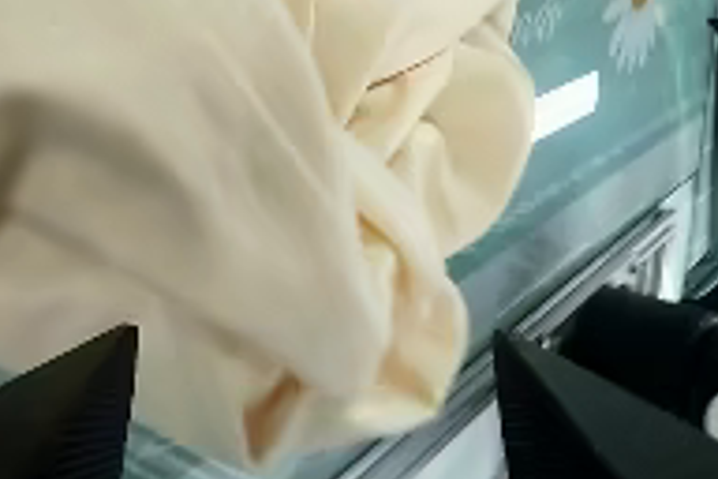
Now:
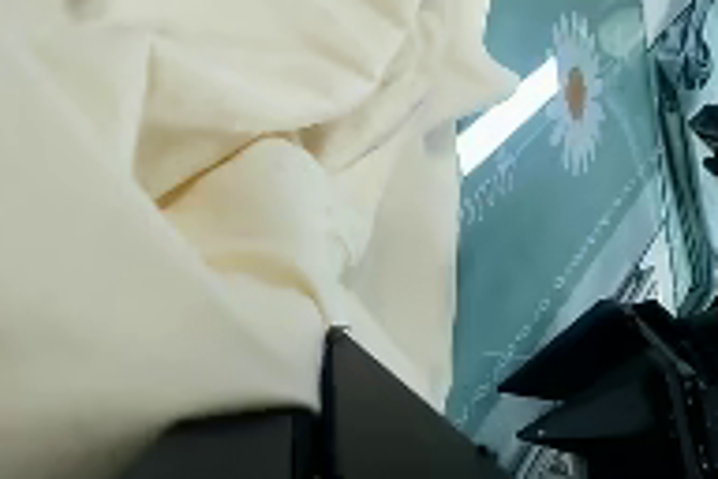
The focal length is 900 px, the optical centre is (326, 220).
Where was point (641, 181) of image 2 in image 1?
[681, 119]
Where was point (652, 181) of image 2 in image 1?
[693, 124]
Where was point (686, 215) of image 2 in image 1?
out of view
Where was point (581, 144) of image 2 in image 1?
[634, 38]
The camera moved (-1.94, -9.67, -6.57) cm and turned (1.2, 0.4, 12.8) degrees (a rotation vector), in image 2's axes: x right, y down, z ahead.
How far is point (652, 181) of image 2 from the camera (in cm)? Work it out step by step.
Match in image 1: (693, 124)
Lens distortion: small
With the camera's turn undone = (693, 124) rotated by (-1.2, -0.4, -12.8) degrees = (657, 65)
Parallax in y = 65 - 181 = -116 px
Pixels from centre = 65 - 220 = -155 px
Depth = (focal length × move down - pixels from centre × move ahead) / parallax = (900 × (-9.67) - (-155) × (-6.57)) / (-116) = (-8703 - 1018.35) / (-116) = -9721.35 / (-116) = 83.8 cm
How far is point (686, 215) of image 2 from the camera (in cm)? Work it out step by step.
Match in image 1: out of view, so can't triangulate
Depth by eye ≈ 90.8 cm
